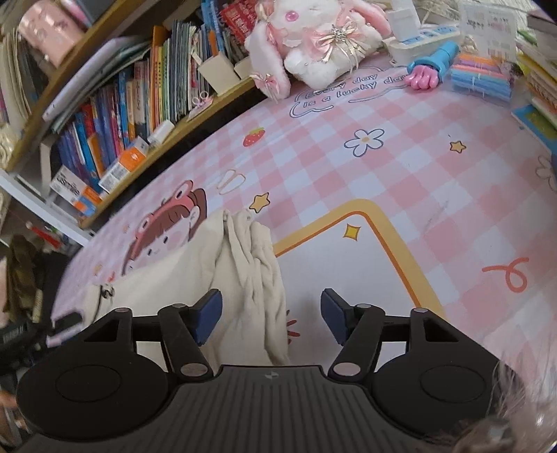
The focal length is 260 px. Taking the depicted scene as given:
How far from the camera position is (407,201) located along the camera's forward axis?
17.9cm

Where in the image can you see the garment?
(244, 279)

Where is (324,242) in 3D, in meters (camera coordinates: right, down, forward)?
(0.044, 0.009, 0.202)

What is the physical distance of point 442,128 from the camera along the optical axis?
0.191 m

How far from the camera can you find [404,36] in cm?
24.3

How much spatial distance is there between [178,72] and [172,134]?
13.3 cm

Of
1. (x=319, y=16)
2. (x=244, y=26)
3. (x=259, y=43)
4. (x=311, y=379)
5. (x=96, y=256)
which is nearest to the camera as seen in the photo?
(x=311, y=379)

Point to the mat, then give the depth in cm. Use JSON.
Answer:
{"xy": [383, 174], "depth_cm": 20.4}

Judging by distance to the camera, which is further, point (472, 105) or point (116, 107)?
point (116, 107)

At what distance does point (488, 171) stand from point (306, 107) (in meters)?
0.254

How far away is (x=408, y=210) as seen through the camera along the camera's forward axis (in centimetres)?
17.5

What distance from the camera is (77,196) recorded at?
0.507 m

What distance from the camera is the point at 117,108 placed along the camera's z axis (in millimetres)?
444

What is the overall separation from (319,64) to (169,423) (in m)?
0.380

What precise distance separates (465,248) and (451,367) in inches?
4.86

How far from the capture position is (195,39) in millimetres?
388

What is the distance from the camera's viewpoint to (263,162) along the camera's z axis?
309 mm

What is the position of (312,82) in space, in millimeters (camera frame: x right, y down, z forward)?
(60, -208, 317)

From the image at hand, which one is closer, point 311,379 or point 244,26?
point 311,379

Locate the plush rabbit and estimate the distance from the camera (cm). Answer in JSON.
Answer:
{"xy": [313, 38], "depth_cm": 28.2}
